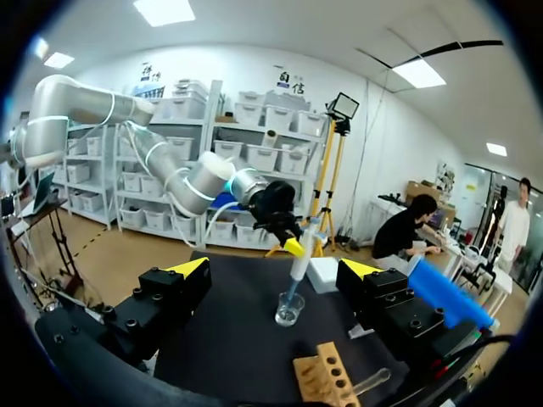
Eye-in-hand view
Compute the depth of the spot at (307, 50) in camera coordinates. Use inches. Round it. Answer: 68 inches.
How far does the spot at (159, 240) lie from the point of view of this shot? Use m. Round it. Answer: 1.79 meters.
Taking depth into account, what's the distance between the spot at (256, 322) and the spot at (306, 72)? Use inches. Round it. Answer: 102 inches.
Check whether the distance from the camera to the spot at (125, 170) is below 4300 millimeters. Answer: Yes.
